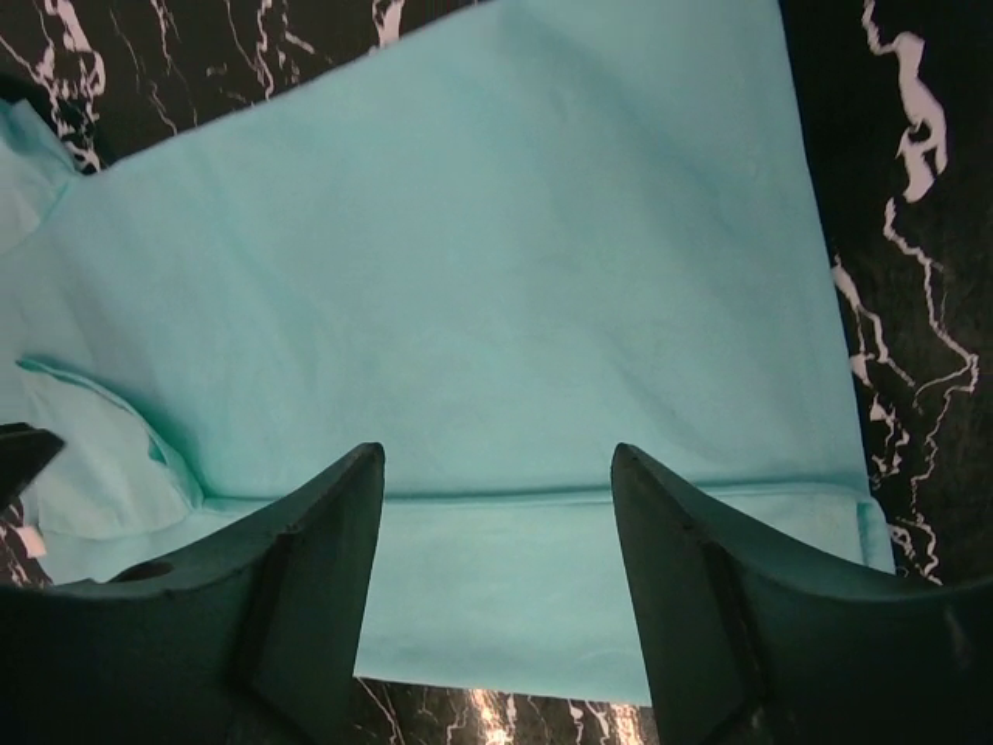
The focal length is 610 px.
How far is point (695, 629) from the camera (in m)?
0.087
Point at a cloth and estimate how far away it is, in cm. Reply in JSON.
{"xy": [512, 283], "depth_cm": 26.9}
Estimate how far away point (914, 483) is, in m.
0.231
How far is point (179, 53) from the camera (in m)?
0.301
